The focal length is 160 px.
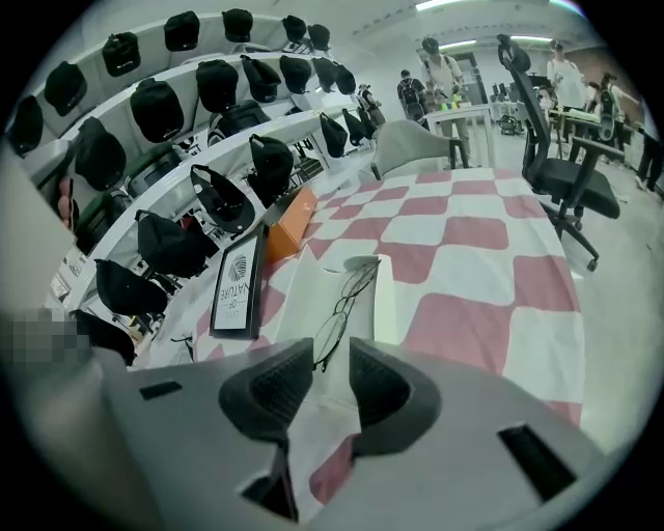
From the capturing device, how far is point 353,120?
785 mm

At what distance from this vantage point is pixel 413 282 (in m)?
0.153

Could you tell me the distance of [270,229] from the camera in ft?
0.922

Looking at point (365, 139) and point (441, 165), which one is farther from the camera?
point (365, 139)

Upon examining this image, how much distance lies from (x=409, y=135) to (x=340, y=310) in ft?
3.591

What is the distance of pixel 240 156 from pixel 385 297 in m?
0.829

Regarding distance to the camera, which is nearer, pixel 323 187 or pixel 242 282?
pixel 242 282

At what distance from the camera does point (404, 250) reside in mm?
190

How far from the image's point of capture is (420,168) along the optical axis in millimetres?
832

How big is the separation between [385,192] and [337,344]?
0.337 m

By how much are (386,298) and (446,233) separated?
0.123m

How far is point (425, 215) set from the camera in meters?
0.217

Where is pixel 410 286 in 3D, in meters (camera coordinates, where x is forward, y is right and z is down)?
(0.152, 0.081, 0.026)

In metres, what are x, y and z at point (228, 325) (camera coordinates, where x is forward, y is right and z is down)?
(0.222, -0.173, 0.106)

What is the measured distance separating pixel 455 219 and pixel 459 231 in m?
0.029

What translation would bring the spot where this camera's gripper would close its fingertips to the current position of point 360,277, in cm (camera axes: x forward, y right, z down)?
(7.8, 4.0, -3.4)

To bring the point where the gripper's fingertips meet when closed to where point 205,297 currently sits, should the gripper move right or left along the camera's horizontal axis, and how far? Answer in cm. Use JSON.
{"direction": "left", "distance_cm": 39.5}

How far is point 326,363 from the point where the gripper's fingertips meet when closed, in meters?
0.053

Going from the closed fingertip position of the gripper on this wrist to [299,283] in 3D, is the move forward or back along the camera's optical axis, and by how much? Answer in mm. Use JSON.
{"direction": "forward", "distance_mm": 51}

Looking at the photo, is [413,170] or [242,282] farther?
[413,170]

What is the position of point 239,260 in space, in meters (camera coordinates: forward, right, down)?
(0.279, -0.183, -0.001)

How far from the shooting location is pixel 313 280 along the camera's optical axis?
0.602 feet

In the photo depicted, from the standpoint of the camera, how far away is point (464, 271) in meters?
0.131

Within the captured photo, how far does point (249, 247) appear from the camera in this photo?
0.894 feet

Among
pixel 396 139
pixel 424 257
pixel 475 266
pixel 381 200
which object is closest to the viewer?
pixel 475 266

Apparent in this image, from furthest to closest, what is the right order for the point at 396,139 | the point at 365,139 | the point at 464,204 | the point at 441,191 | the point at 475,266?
the point at 365,139 > the point at 396,139 > the point at 441,191 > the point at 464,204 > the point at 475,266

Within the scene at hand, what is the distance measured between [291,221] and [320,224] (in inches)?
3.33
